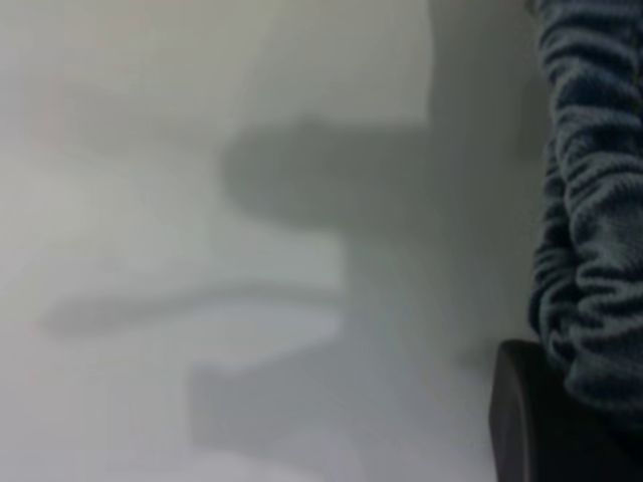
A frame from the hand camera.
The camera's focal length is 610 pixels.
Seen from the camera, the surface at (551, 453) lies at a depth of nine centimetres.
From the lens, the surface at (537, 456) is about nine centimetres away.
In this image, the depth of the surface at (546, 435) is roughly nine centimetres.
